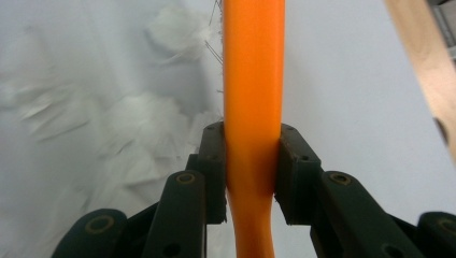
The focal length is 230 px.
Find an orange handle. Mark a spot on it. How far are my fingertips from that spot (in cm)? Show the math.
Where the fingertips would meet: at (246, 142), depth: about 11.2 cm
Orange handle: at (254, 17), depth: about 7.8 cm
Forward = object depth - fingertip depth = 7.8 - 11.2 = -3.4 cm
Right of the fingertips: about 0.0 cm
Down from the fingertips: about -4.4 cm
Total distance = sqrt(forward^2 + right^2 + down^2) = sqrt((-3.4)^2 + 0.0^2 + (-4.4)^2) = 5.6 cm
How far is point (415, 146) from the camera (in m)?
0.249
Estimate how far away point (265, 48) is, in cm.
8.0
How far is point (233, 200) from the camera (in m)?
0.095
